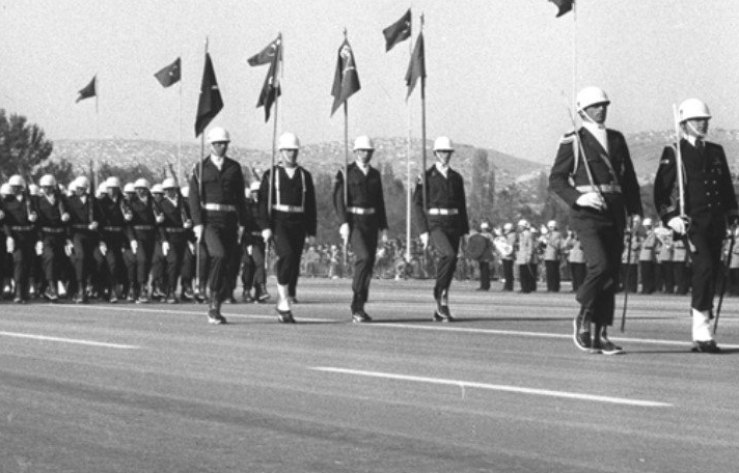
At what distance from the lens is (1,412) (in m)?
10.3

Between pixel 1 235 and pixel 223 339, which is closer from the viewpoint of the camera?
pixel 223 339

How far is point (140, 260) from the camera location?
33594 millimetres

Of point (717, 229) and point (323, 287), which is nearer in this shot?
point (717, 229)

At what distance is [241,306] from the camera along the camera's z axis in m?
28.4

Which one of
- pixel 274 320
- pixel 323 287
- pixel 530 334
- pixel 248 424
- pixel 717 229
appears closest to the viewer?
pixel 248 424

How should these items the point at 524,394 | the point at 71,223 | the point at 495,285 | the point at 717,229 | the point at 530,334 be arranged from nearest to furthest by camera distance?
the point at 524,394, the point at 717,229, the point at 530,334, the point at 71,223, the point at 495,285

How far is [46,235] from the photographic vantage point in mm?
33307

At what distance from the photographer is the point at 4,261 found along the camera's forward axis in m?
33.6

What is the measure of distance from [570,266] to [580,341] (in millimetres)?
30312

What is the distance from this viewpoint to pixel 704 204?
15730mm

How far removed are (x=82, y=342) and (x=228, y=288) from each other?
690cm

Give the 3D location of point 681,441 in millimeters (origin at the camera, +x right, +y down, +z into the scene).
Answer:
(1514, 1001, 9070)

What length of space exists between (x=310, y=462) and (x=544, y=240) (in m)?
35.2

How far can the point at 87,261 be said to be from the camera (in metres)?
33.1

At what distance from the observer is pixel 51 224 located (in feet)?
110

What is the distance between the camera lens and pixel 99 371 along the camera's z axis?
519 inches

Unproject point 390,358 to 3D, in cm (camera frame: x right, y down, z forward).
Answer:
(17, 98, 1465)

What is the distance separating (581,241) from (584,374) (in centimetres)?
292

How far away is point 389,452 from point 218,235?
13.8 metres

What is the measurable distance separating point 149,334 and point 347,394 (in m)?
7.42

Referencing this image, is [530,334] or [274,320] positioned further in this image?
[274,320]

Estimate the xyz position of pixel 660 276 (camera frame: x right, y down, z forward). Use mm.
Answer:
(6431, 890, 41247)
